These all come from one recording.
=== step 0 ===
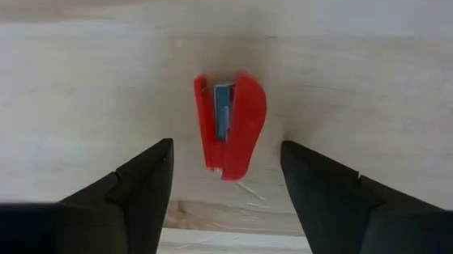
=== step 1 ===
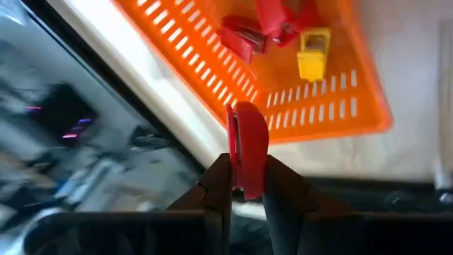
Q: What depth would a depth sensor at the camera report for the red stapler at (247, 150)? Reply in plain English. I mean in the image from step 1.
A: The z-distance from the camera to the red stapler at (247, 150) is 8.9 centimetres.
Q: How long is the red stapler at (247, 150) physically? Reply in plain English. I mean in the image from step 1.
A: The maximum extent of the red stapler at (247, 150) is roughly 4.0 centimetres.
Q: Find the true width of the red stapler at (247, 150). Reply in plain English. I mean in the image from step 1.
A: The true width of the red stapler at (247, 150) is 1.5 centimetres.
